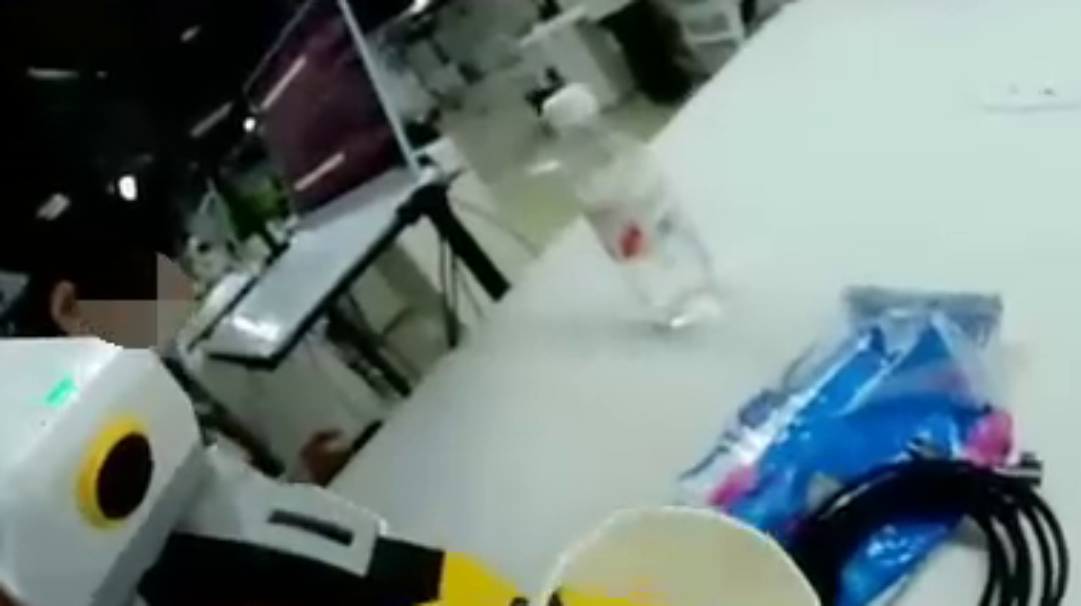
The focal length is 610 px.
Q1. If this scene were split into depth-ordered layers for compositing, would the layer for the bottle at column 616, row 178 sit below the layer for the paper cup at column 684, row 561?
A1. yes

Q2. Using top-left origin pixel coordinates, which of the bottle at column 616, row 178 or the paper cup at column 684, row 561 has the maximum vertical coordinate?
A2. the paper cup

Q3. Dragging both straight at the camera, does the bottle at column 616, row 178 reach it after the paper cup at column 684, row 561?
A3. yes

